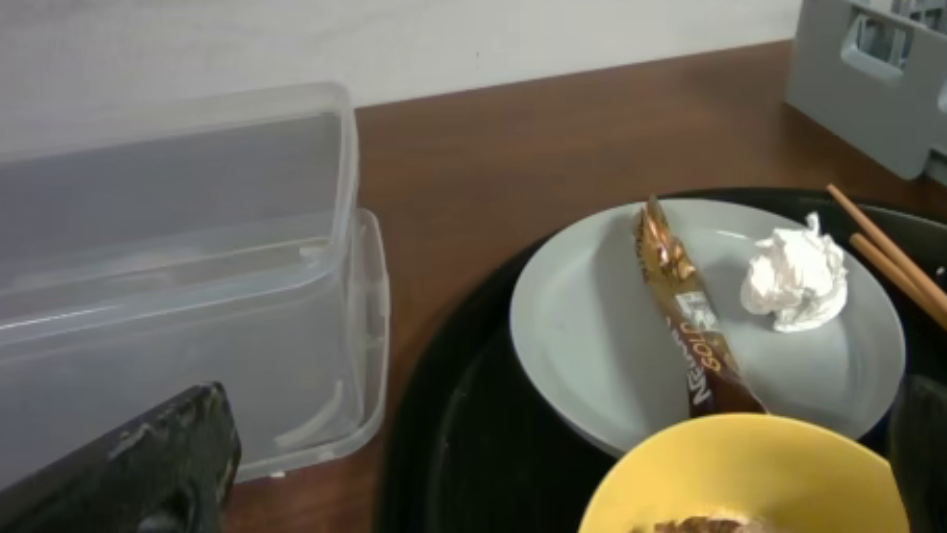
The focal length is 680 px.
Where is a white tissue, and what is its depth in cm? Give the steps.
Pixel: (796, 288)
Opposite edges: (749, 311), (841, 250)
Span in the image = √((841 − 749)² + (311 − 250)²) = 110 px
True span ≈ 5.6 cm
Depth = focal length × true span / span in the image = 680 × 5.6 / 110 = 34.6 cm
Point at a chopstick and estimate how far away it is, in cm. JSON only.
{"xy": [896, 267], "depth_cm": 36.4}
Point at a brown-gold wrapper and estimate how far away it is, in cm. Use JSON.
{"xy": [721, 394], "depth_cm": 27.5}
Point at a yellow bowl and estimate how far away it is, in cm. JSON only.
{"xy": [771, 469], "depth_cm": 24.1}
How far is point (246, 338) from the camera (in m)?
0.238
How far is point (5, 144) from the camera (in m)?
0.528
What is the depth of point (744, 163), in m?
0.499
